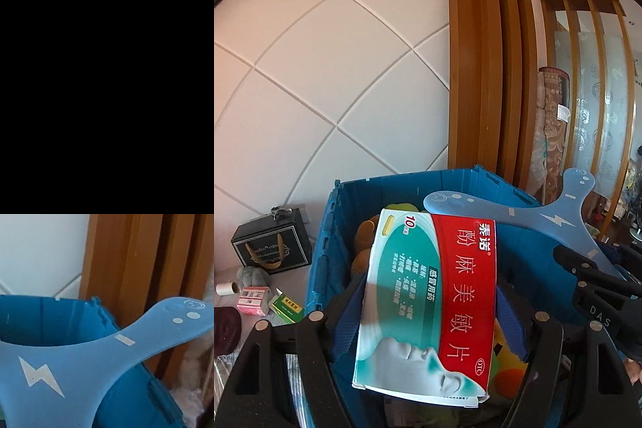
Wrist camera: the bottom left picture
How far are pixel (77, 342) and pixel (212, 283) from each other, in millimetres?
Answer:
About 684 millimetres.
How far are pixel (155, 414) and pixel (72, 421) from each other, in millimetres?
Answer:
About 169 millimetres.
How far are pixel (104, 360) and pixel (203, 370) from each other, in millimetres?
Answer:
About 1088 millimetres.
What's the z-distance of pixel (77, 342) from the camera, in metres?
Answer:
0.542 metres from the camera.
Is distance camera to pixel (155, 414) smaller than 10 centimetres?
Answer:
No.
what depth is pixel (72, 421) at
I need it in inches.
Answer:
Maybe 3.9 inches.
